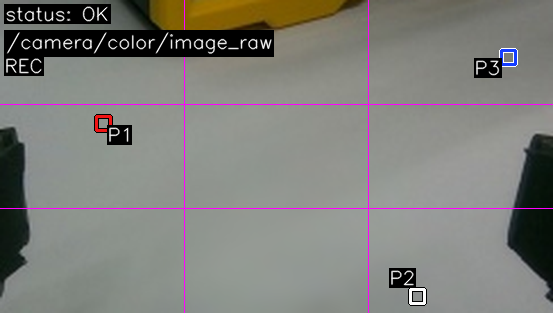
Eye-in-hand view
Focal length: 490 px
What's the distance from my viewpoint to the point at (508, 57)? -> Looks like 31.9 cm.
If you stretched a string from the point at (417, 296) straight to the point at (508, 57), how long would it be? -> ~19.8 cm
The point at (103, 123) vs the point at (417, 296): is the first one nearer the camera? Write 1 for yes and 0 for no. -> 0
